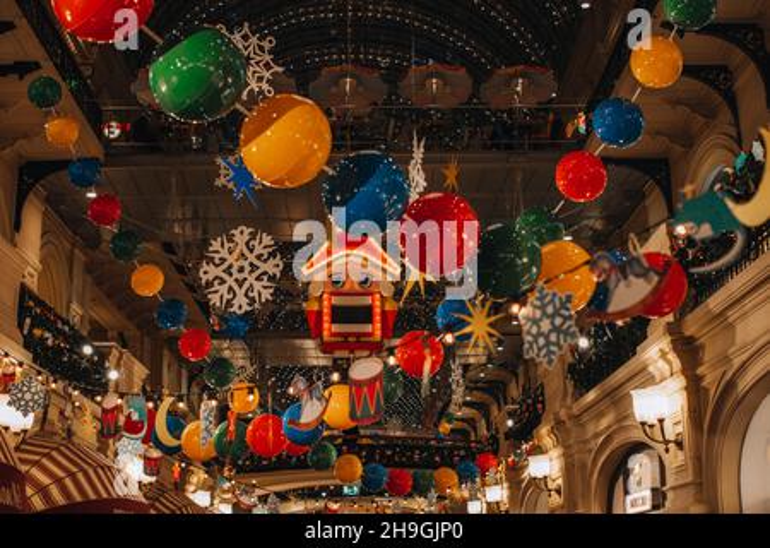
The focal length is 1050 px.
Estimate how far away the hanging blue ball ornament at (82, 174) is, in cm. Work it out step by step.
Endpoints: (67, 172), (101, 171)
Actual span ≈ 31.3 cm
Apparent span = sqrt((101 - 67)^2 + (172 - 171)^2) = 34 px
Depth = focal length * actual span / apparent span = 1050 * 31.3 / 34 = 966.6 cm
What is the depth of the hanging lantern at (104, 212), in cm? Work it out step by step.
Endpoints: (86, 210), (121, 210)
Actual span ≈ 32.1 cm
Apparent span = 121 - 86 = 35 px
Depth = focal length * actual span / apparent span = 1050 * 32.1 / 35 = 963.0 cm
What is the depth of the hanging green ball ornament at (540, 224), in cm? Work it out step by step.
Endpoints: (515, 227), (564, 227)
Actual span ≈ 35.6 cm
Apparent span = 564 - 515 = 49 px
Depth = focal length * actual span / apparent span = 1050 * 35.6 / 49 = 762.9 cm
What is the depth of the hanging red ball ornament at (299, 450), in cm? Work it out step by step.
Endpoints: (285, 446), (309, 451)
Actual span ≈ 31.3 cm
Apparent span = sqrt((309 - 285)^2 + (451 - 446)^2) = 25 px
Depth = focal length * actual span / apparent span = 1050 * 31.3 / 25 = 1314.6 cm
